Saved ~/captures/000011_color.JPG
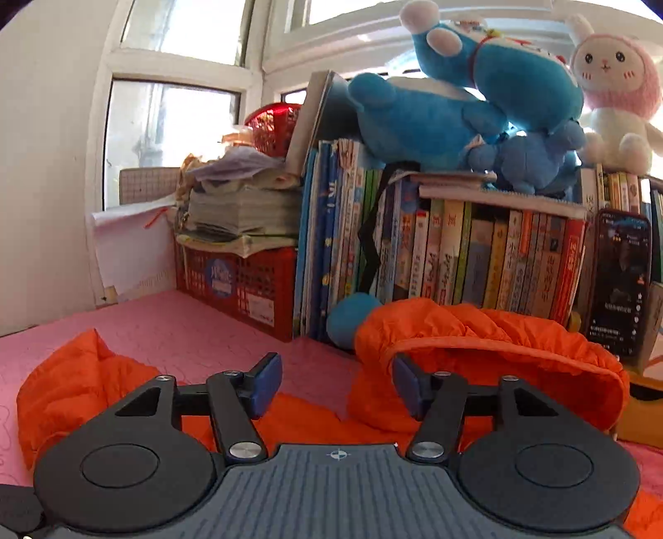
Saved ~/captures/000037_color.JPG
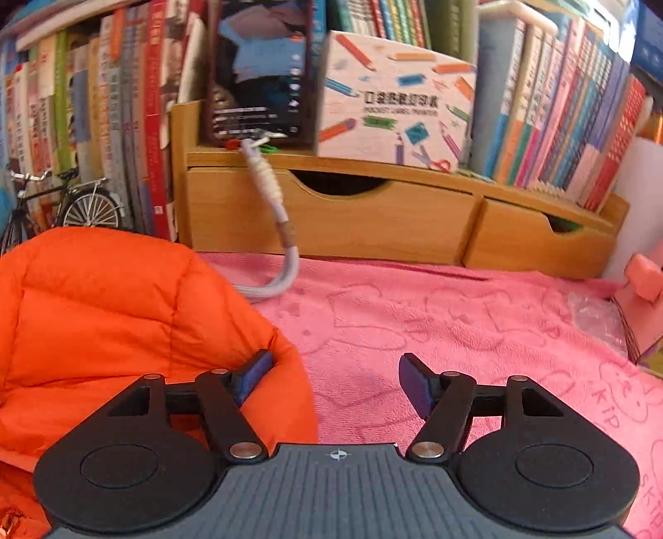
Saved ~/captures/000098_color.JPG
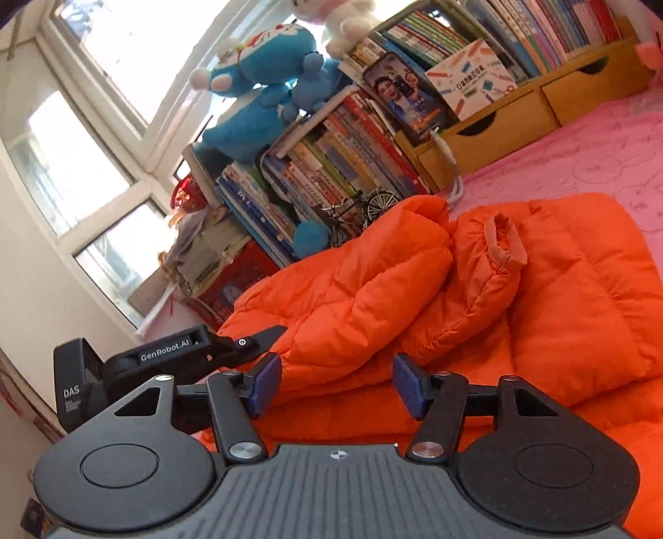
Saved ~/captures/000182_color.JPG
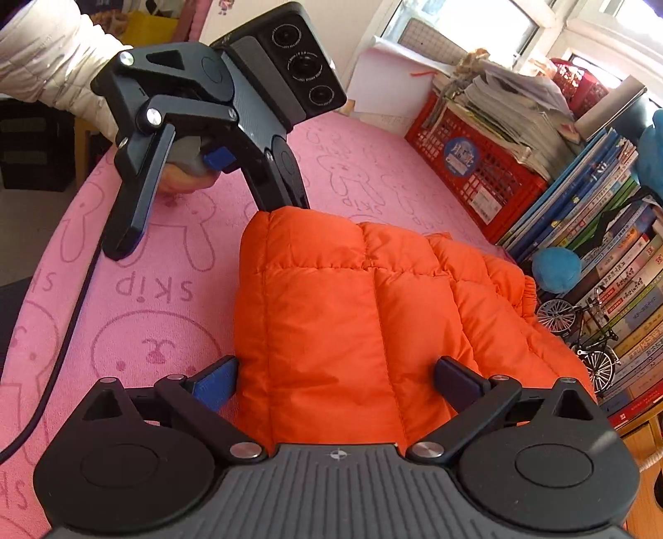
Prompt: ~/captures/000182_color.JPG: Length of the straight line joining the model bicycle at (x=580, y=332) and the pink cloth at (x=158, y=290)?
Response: roughly 47.4 cm

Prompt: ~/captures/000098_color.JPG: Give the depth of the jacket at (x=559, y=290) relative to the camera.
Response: roughly 13.1 cm

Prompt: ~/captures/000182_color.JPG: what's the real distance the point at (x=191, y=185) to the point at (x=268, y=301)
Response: roughly 10.3 cm

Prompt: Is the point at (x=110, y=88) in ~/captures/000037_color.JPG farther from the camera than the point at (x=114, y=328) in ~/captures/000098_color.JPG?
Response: no

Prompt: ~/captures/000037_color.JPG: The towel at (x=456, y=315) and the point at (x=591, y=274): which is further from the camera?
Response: the point at (x=591, y=274)

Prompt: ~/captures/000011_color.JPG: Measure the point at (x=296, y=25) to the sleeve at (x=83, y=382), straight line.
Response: roughly 85.6 cm

